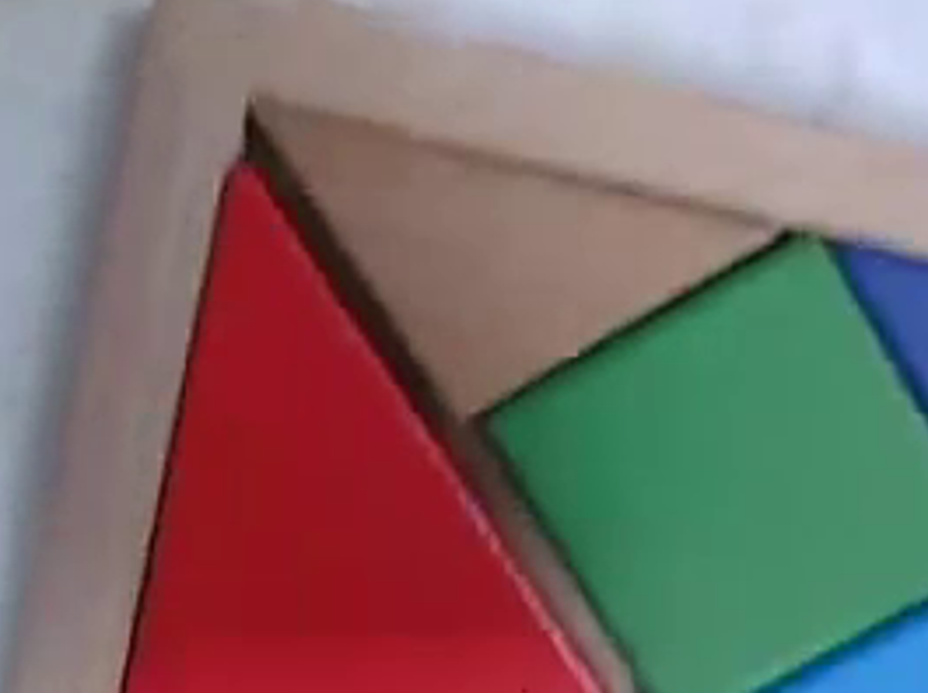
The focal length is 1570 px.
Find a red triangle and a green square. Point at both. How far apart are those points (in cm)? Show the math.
Red triangle: at (341, 631), depth ≈ 14.6 cm
Green square: at (744, 491), depth ≈ 14.1 cm
Offset in the image plane ≈ 3.9 cm
Depth offset = 14.6 − 14.1 = 0.5 cm
Distance = √(offset in the image plane² + depth offset²) = √(3.9² + 0.5²) = 3.9 cm
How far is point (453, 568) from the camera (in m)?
0.144
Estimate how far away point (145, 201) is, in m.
0.143
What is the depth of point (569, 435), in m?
0.141
